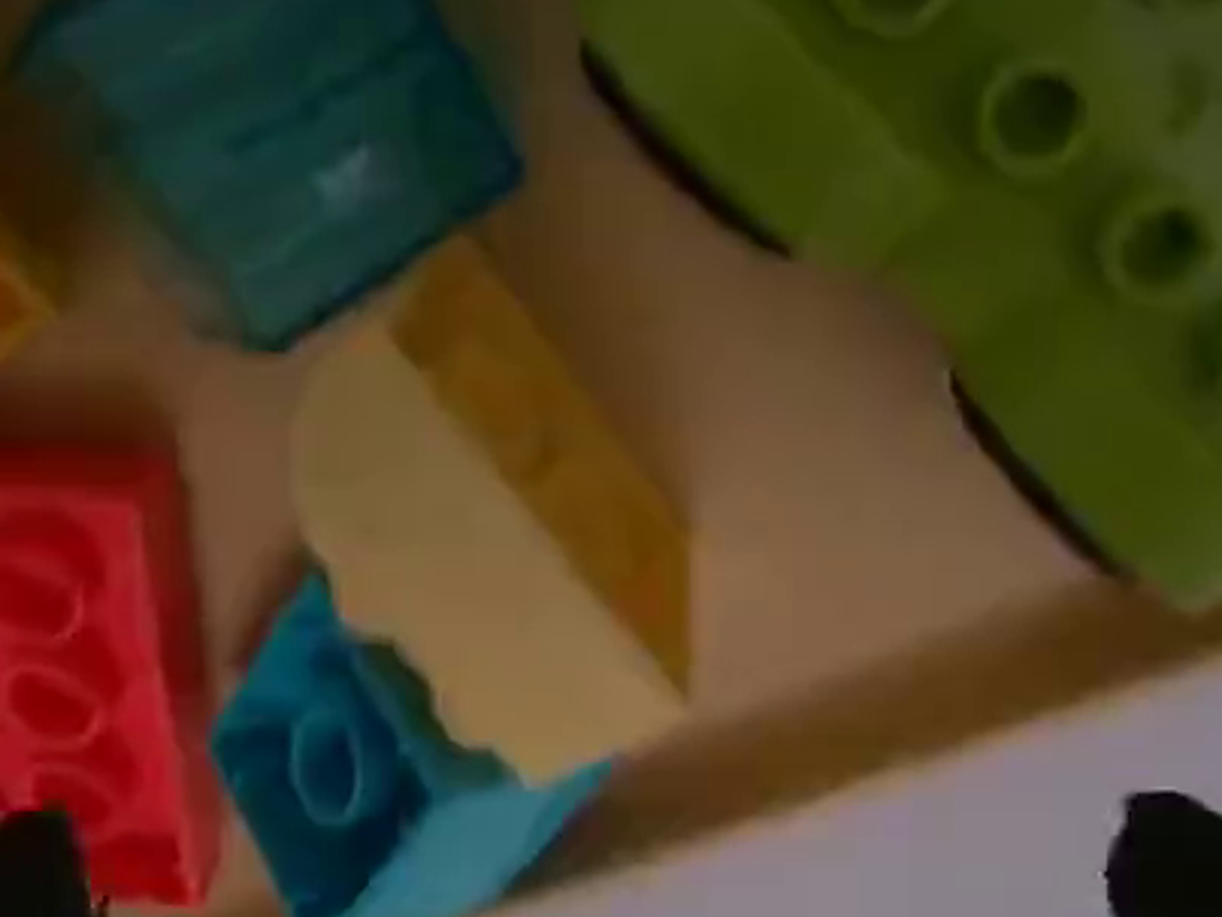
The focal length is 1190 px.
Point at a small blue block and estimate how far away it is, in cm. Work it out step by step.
Pixel: (388, 830)
Edge pixels: (228, 708), (508, 888)
Apparent size = √((508 − 228)² + (888 − 708)²) = 333 px
Real size ≈ 4.1 cm
Depth = focal length × real size / apparent size = 1190 × 4.1 / 333 = 14.7 cm
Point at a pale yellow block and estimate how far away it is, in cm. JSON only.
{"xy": [491, 537], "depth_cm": 10.4}
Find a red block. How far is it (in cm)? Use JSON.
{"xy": [34, 561], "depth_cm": 13.2}
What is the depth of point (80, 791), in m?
0.149
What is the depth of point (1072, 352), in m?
0.100
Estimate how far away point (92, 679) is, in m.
0.141
